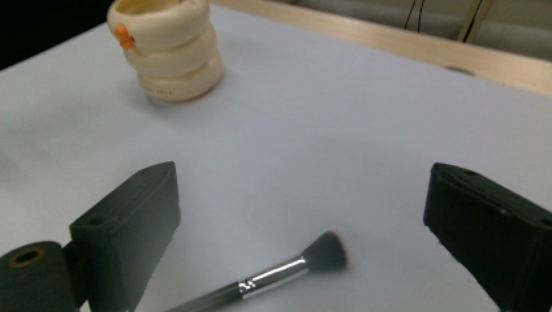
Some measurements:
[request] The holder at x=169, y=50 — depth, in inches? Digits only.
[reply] 10.9
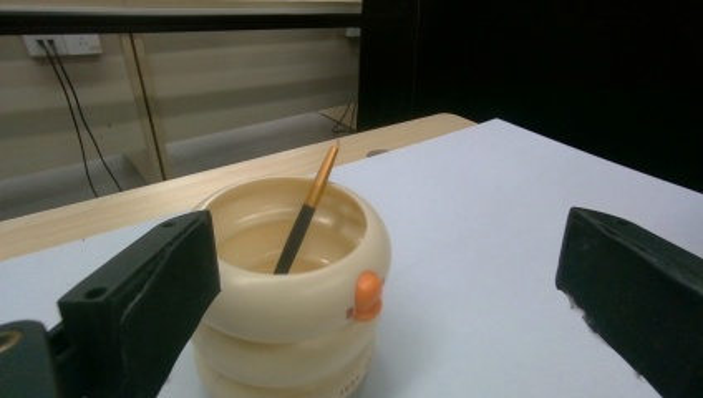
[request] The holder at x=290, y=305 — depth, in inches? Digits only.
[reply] 5.4
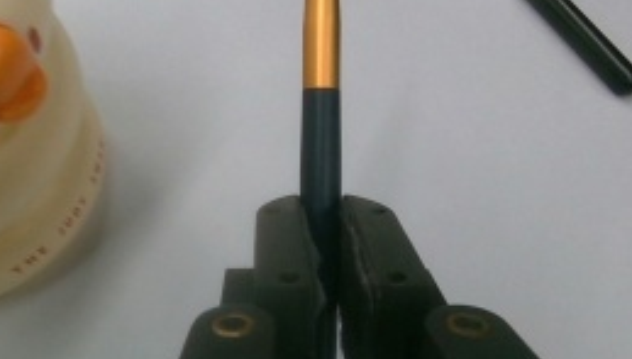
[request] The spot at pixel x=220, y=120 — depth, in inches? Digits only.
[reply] 8.4
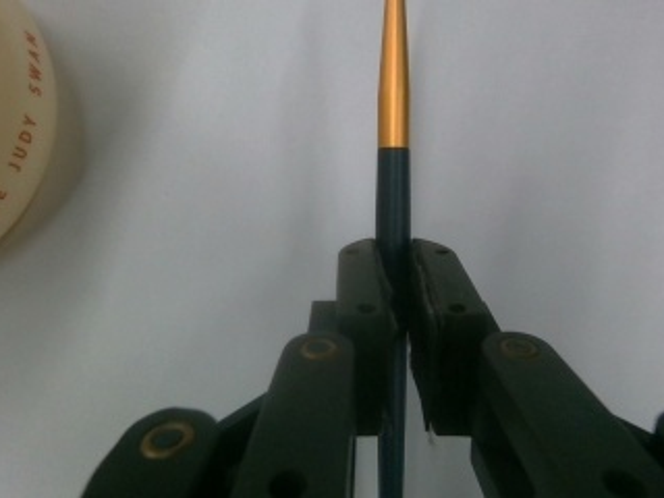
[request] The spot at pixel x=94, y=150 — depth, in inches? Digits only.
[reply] 5.2
